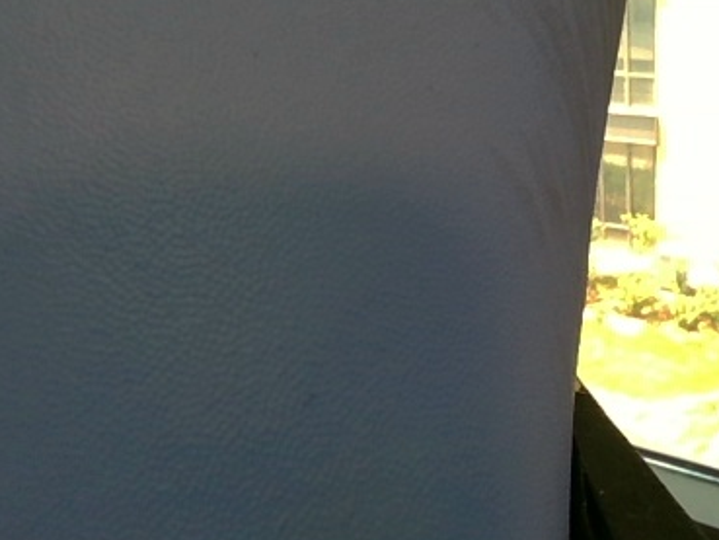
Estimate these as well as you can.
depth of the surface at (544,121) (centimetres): 7.3
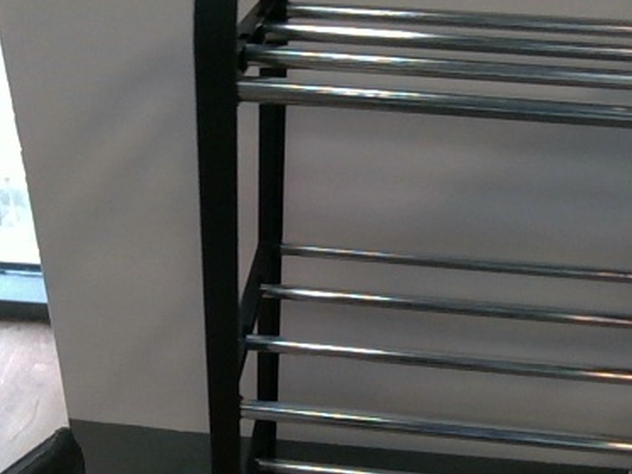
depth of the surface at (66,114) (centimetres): 50.2
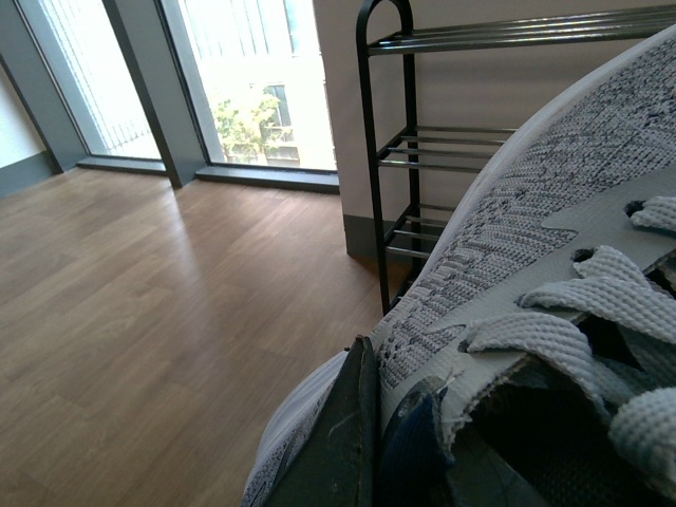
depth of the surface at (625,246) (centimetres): 7.5
